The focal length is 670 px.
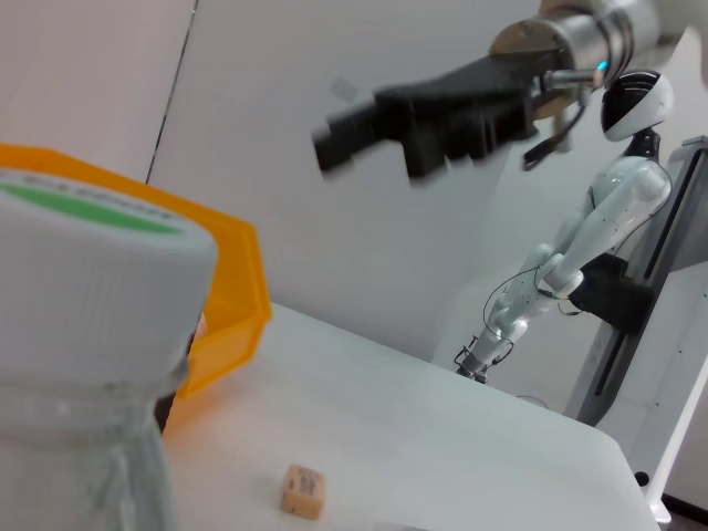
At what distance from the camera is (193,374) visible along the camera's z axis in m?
0.407

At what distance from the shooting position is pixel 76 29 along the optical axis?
1.980ft

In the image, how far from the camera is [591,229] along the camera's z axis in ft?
5.818

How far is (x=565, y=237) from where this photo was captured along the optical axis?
6.820 ft

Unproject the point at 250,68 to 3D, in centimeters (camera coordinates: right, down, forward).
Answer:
(-11.2, -23.3, 78.8)

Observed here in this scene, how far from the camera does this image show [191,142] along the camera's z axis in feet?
2.658

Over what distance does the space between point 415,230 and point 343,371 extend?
0.227 meters

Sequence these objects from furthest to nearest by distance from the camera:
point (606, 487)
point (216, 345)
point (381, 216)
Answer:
point (381, 216), point (606, 487), point (216, 345)

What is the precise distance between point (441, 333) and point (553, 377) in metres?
1.534

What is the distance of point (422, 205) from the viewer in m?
0.783

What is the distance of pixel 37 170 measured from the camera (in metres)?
0.509

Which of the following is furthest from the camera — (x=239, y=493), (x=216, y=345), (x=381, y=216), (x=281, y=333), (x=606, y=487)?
(x=381, y=216)

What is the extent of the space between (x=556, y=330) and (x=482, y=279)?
346mm

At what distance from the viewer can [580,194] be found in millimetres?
2323

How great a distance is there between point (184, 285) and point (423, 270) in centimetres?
72.3

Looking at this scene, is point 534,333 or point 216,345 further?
point 534,333

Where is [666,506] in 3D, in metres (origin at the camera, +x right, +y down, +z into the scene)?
(1.286, 0.959, 2.738)

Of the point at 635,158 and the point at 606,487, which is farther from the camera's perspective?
the point at 635,158

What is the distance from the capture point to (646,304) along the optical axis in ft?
6.048

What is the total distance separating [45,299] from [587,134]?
242.1 centimetres

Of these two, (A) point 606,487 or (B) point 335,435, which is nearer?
(B) point 335,435

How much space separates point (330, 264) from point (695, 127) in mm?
1900

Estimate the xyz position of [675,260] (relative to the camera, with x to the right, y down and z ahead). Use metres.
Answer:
(0.875, -0.020, 1.812)
